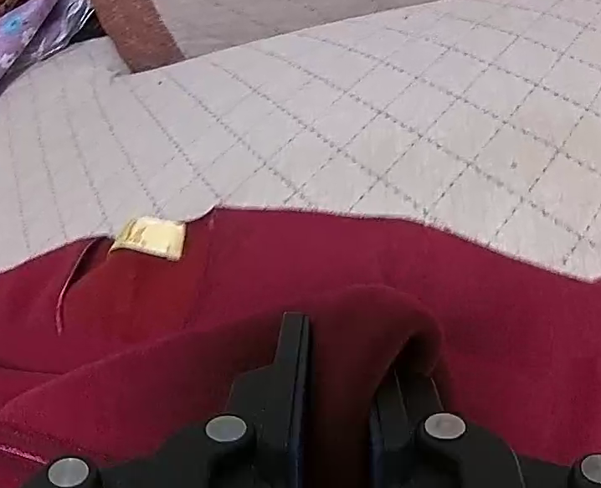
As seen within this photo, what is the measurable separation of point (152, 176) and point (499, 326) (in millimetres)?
242

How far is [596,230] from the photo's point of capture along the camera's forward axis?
19.6cm

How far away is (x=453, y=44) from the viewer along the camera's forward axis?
0.984ft

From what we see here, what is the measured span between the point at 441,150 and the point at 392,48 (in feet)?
0.351

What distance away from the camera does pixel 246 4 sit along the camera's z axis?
1.306ft

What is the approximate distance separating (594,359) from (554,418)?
0.082 feet

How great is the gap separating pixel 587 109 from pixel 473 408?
16.9cm

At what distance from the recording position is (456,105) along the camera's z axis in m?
0.266

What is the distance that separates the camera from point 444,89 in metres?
0.277

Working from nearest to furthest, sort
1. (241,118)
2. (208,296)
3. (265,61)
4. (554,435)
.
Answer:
(554,435)
(208,296)
(241,118)
(265,61)

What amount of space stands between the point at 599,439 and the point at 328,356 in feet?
0.344

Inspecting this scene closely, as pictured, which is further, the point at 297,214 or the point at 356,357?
the point at 297,214

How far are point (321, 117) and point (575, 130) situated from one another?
14.6 cm

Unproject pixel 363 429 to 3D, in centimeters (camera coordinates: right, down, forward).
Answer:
(1.2, 3.5, 9.3)

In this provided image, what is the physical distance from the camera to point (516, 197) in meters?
0.221

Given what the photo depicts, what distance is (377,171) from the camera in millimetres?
261

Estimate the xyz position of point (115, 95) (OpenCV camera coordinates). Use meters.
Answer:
(-0.169, -0.131, 0.433)

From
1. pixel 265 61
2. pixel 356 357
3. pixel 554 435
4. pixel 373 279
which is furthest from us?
pixel 265 61

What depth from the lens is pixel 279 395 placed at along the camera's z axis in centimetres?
9.1

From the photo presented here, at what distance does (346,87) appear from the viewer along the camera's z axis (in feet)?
1.023

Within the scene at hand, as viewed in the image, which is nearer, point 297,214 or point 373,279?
point 373,279

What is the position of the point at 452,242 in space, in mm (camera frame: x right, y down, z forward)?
(63, 0, 208)
